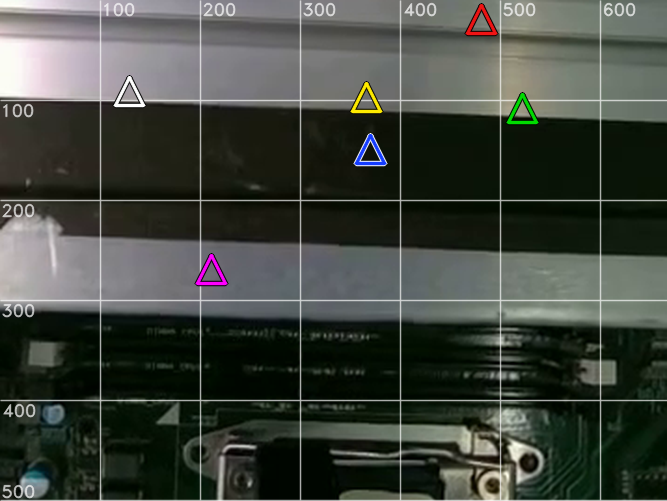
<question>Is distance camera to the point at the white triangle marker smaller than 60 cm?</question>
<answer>Yes.</answer>
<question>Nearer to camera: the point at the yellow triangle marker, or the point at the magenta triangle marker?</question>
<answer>The point at the magenta triangle marker.</answer>
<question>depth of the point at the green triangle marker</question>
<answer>25.0 cm.</answer>
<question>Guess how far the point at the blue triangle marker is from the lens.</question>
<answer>6.5 cm.</answer>
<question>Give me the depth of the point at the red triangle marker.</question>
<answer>24.7 cm.</answer>
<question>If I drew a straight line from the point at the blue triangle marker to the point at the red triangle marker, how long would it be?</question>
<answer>20.0 cm.</answer>
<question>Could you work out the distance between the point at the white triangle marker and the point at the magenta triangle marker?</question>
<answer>18.4 cm.</answer>
